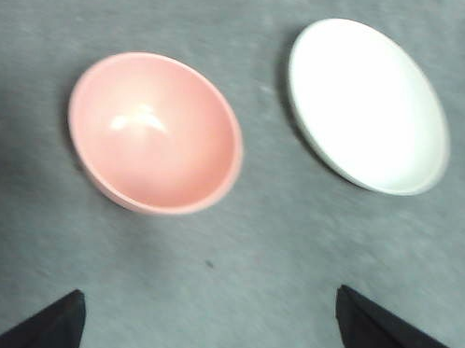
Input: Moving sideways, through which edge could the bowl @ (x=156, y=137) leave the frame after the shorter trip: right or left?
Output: Left.
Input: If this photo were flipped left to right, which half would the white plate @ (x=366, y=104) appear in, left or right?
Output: Left.
